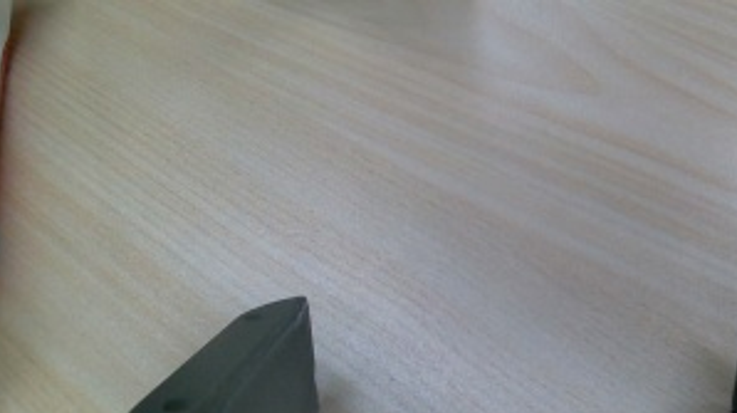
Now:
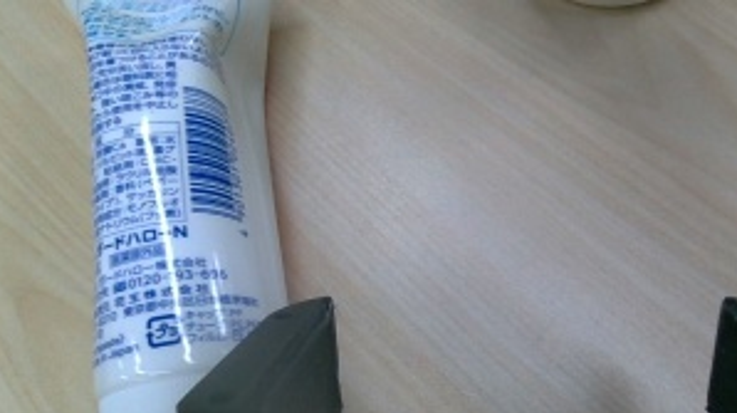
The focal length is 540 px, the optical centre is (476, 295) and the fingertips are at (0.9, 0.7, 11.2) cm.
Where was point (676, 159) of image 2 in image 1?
[445, 62]
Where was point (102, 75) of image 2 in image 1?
out of view
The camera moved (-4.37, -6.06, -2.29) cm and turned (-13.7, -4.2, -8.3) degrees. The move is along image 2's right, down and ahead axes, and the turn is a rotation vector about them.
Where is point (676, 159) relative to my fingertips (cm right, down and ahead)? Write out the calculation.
In image 1: (445, 62)
Lens distortion: small
Corrected for the turn = (445, 62) rotated by (13.7, 4.2, 8.3) degrees = (532, -112)
Parallax in y = -112 - 159 = -271 px
Pixels from centre = -112 - 295 = -407 px
Depth = (focal length · move down - pixels from centre · move ahead) / parallax = (540 · (-6.06) - (-407) · (-2.29)) / (-271) = (-3272.4 - 932.03) / (-271) = -4204.43 / (-271) = 15.5 cm
Right of the camera = (x - centre x) · depth / focal length = (676 - 476) · 15.5 / 540 = 5.7 cm
Down from the camera = (y - centre y) · depth / focal length = (159 - 295) · 15.5 / 540 = -3.9 cm
From the fingertips = (right, down, depth) - fingertips = (5.7, -3.9, 15.5) - (0.9, 0.7, 11.2) = (4.8, -4.6, 4.3) cm
Between the fingers? no
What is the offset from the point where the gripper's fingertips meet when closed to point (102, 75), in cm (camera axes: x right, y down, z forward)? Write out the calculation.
In image 1: out of view, so can't triangulate
Depth by eye ≈ 11.8 cm
Right of the camera ≈ -8.3 cm
Down from the camera ≈ -4.9 cm
From the fingertips = (right, down, depth) - fingertips = (-8.3, -4.9, 11.8) - (0.9, 0.7, 11.2) = (-9.2, -5.6, 0.6) cm
Between the fingers? no
